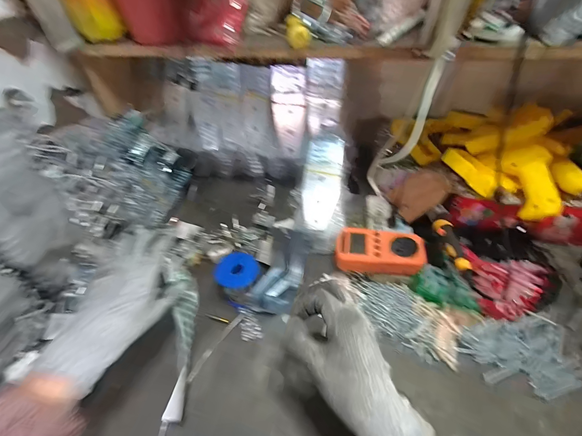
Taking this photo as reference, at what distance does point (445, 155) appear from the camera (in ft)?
1.696

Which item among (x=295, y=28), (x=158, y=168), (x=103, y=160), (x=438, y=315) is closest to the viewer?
(x=295, y=28)

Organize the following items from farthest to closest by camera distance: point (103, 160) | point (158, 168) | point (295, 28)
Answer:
point (158, 168) > point (103, 160) > point (295, 28)

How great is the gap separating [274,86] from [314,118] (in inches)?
3.47

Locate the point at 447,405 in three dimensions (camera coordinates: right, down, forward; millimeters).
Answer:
(188, 227, 340)

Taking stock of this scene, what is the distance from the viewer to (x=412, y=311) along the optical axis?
414 mm

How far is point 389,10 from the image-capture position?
1.311 ft

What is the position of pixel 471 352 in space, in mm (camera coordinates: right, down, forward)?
(239, 178, 372)

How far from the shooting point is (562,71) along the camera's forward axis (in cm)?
57.7

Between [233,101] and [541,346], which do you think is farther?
[233,101]

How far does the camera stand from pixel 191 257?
0.506 metres

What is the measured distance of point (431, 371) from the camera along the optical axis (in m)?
0.366

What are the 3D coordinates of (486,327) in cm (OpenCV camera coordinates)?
(27.1, 15.2, 39.0)

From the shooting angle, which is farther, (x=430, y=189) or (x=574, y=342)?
(x=430, y=189)

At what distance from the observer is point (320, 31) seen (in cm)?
41.4

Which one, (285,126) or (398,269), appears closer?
(398,269)

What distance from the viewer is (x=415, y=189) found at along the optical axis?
0.508 metres

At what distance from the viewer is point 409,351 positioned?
0.385 metres

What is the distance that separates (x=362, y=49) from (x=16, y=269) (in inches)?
22.77

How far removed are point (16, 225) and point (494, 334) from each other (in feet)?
2.214

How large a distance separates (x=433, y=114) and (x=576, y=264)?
0.383m

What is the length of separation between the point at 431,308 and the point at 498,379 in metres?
0.107

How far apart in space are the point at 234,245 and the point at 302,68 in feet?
1.056
